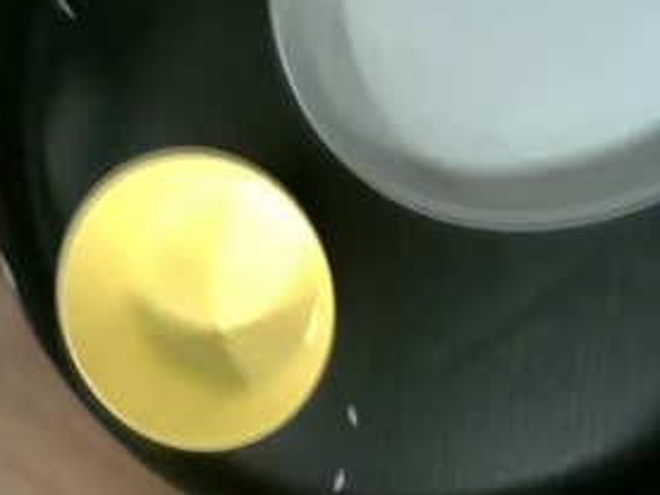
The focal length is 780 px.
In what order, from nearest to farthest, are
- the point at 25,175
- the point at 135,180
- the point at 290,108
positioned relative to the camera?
the point at 135,180 < the point at 290,108 < the point at 25,175

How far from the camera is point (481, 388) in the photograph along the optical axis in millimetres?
336

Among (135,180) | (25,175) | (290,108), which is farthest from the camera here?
(25,175)

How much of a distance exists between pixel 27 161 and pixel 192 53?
0.100m

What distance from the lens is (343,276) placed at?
344mm

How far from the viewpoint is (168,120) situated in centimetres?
35.6

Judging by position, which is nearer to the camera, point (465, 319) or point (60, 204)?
point (465, 319)

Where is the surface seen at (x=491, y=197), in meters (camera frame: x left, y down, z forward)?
(-0.059, -0.018, 0.317)

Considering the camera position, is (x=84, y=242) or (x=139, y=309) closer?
(x=84, y=242)

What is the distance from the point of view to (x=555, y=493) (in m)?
0.331

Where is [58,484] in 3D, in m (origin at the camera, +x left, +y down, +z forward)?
(0.145, 0.128, 0.393)

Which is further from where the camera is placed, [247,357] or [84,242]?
[247,357]

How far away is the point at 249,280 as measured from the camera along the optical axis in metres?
0.350

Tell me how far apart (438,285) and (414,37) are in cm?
10.0

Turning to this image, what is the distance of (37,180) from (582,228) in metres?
0.245

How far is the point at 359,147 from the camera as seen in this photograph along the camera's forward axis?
32.4cm

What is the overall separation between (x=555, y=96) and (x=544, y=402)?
11.9cm

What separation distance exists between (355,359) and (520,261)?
0.078 meters

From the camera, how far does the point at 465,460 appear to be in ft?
1.114

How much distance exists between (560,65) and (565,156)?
0.110ft

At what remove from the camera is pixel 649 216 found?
317mm

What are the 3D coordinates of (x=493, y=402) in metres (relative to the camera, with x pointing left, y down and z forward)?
(-0.065, 0.064, 0.335)

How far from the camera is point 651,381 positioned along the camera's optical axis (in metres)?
0.321
